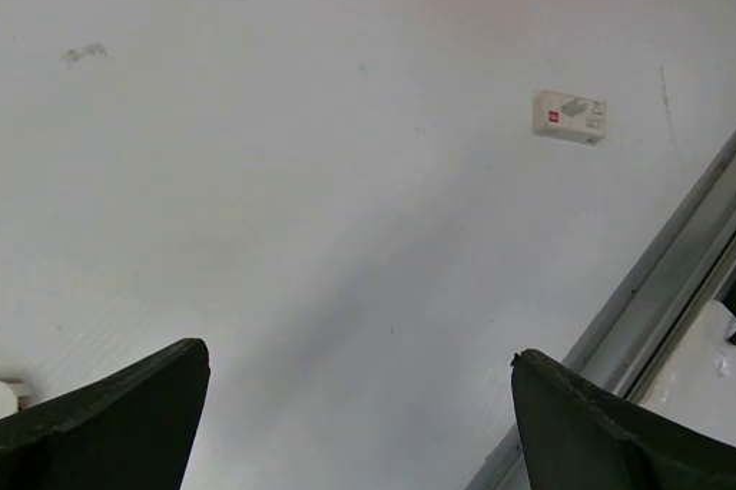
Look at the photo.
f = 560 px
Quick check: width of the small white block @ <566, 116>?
around 1.3 inches

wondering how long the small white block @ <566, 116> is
around 2.3 inches

